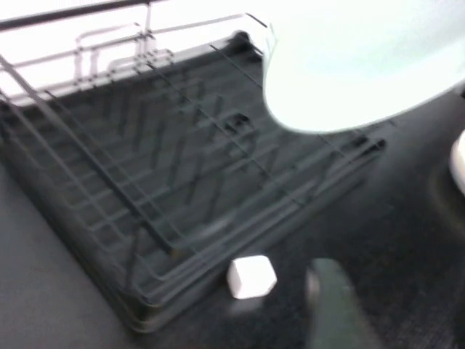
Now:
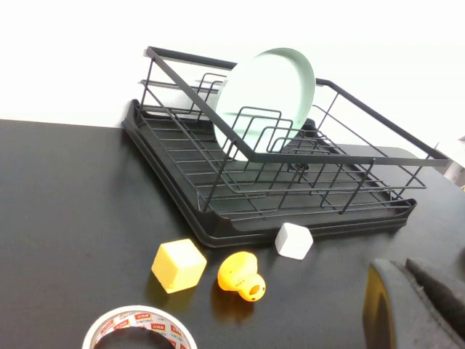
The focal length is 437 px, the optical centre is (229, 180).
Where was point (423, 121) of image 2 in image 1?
out of view
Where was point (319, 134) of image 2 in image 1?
[258, 52]
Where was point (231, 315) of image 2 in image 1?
out of view
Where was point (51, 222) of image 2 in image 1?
out of view
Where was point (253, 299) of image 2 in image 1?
out of view
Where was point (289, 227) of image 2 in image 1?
[240, 265]
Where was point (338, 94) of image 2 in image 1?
out of view
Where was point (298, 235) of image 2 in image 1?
[253, 275]
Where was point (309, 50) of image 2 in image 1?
out of view
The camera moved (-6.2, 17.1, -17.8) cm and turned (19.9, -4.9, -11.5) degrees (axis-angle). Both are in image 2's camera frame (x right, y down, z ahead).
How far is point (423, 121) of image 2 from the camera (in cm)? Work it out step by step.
Match in image 1: out of view, so can't triangulate
Estimated depth ≈ 121.3 cm
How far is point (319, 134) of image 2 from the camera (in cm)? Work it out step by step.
Match in image 1: (258, 52)
Lens distortion: small
Without the rotation = (258, 52) rotated by (-19.9, 4.9, 11.5) degrees = (304, 218)
Parallax in y = 218 - 134 = 84 px
Pixels from centre = 218 - 180 = 38 px
Depth = (focal length × move down - pixels from centre × move ahead) / parallax = (437 × 17.1 - 38 × (-17.8)) / 84 = (7472.7 - (-676.4)) / 84 = 8149.1 / 84 = 97.0 cm
